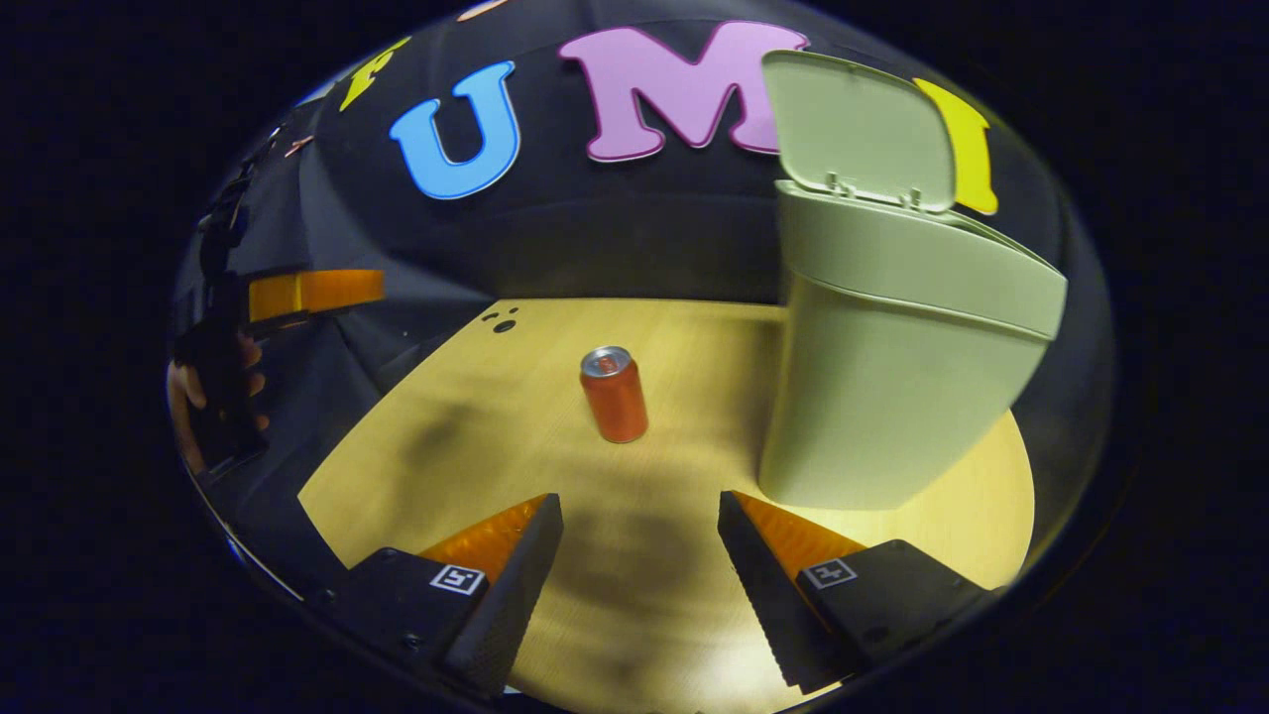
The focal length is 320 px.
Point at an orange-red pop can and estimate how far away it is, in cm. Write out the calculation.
Position in the image: (610, 370)
Edge pixels: (588, 400), (641, 388)
Span in pixels = √((641 − 588)² + (400 − 388)²) = 54 px
Real span ≈ 5.4 cm
Distance = focal length × real span ÷ span in pixels = 320 × 5.4 ÷ 54 = 32.0 cm
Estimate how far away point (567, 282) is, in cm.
64.0
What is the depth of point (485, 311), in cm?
76.6
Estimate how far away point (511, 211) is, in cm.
49.0
